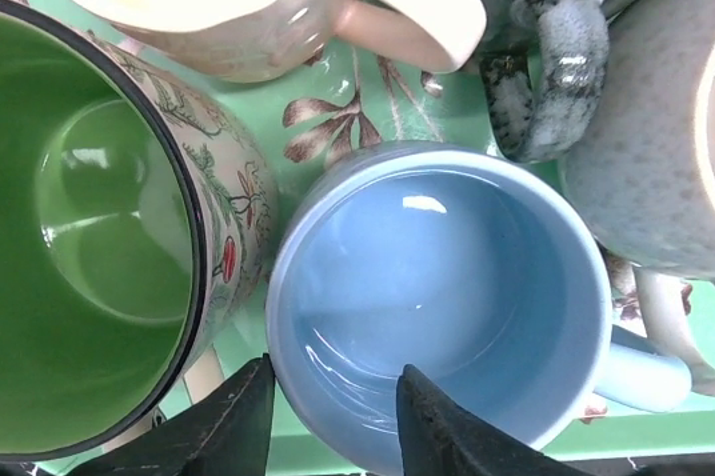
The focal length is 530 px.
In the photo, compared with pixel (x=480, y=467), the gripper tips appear higher.
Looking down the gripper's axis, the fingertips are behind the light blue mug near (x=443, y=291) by 4.6 centimetres.
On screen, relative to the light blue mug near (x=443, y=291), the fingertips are lower.
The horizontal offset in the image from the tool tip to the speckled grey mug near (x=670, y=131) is 8.4 centimetres right.
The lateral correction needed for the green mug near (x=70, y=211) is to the left.
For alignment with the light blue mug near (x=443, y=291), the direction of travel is right.
